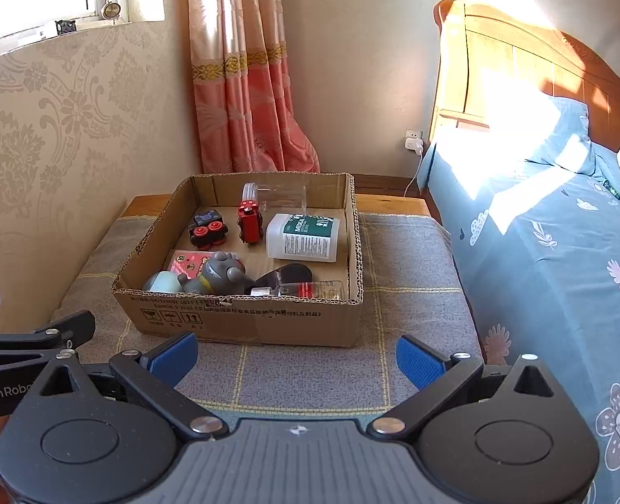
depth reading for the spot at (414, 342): 4.7 inches
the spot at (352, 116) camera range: 54.7 inches
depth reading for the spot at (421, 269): 16.1 inches
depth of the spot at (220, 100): 31.8 inches
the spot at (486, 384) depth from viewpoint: 3.0 inches
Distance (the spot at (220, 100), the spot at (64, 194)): 23.0 inches
